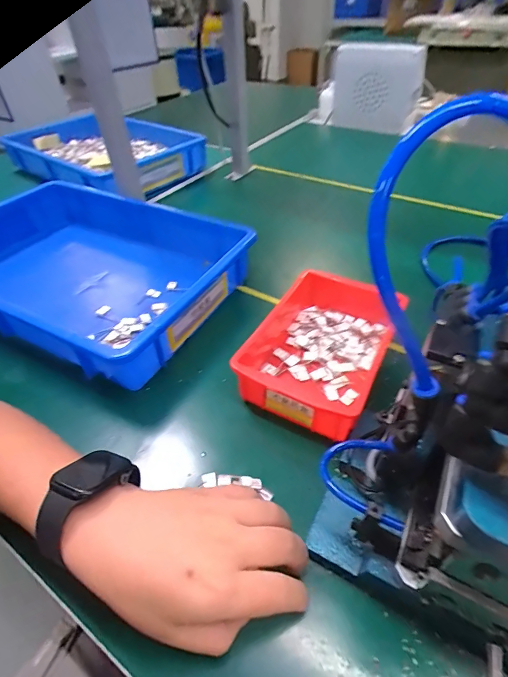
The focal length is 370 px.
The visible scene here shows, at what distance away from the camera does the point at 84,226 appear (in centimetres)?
66.6

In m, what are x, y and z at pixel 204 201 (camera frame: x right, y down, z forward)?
(-0.111, -0.311, 0.832)

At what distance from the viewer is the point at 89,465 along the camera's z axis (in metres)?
0.257

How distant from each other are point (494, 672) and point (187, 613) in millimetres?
159

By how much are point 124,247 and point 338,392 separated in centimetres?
42.5

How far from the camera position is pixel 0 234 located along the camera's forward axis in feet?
1.801

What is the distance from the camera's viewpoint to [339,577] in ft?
0.925

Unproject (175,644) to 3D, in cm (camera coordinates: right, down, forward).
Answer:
(-4.9, 19.1, 22.8)

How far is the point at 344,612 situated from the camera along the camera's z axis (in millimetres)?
268

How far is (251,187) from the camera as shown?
2.919 feet

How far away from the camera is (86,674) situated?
1.273 ft

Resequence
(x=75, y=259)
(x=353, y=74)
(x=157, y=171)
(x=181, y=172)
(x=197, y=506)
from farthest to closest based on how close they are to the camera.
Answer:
(x=353, y=74), (x=181, y=172), (x=157, y=171), (x=75, y=259), (x=197, y=506)

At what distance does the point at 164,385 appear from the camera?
417mm

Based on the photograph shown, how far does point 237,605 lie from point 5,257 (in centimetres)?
59.2

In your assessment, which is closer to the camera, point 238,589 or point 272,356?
point 238,589

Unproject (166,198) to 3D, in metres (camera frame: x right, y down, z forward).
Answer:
(-0.184, -0.296, 0.771)

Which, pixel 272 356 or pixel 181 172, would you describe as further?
pixel 181 172

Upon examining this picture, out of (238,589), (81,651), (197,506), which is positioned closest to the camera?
(238,589)

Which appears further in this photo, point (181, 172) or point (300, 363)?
point (181, 172)

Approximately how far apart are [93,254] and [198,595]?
531 millimetres

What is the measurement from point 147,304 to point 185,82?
2.199m

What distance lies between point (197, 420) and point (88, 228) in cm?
47.1

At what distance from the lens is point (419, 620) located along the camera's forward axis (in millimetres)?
261
